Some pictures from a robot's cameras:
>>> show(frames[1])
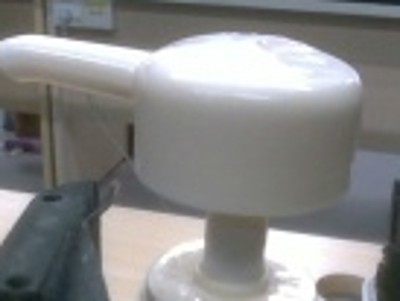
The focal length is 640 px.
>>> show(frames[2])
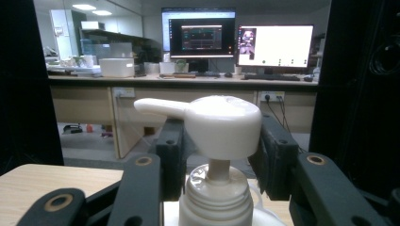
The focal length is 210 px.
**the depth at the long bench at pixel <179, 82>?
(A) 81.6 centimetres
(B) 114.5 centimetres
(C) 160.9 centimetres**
(B) 114.5 centimetres

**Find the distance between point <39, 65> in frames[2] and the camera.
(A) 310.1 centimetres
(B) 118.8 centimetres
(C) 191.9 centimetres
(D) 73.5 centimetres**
(B) 118.8 centimetres

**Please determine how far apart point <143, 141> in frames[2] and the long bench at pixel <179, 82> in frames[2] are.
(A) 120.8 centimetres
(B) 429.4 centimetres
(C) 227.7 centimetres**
(A) 120.8 centimetres

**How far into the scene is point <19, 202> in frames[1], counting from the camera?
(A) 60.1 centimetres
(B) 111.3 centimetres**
(A) 60.1 centimetres

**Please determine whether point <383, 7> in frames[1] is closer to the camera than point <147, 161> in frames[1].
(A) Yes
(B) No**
(B) No

